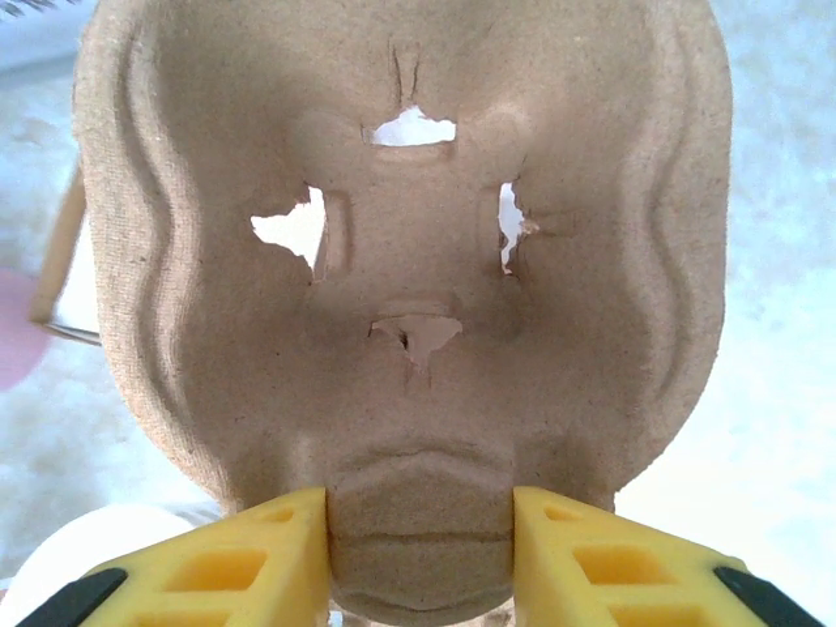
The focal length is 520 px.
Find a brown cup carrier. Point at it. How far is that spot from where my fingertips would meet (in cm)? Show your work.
Where the fingertips would meet: pixel (421, 513), depth: about 9.3 cm
Brown cup carrier: pixel (405, 261), depth: about 11.9 cm
Ahead = object depth - fingertip depth = 11.9 - 9.3 = 2.6 cm
Right of the fingertips: about -0.4 cm
Down from the fingertips: about -4.9 cm
Straight-line distance = sqrt(ahead^2 + right^2 + down^2) = sqrt(2.6^2 + (-0.4)^2 + (-4.9)^2) = 5.6 cm
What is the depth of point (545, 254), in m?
0.106
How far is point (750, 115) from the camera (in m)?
0.368
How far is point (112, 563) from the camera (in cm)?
6.7
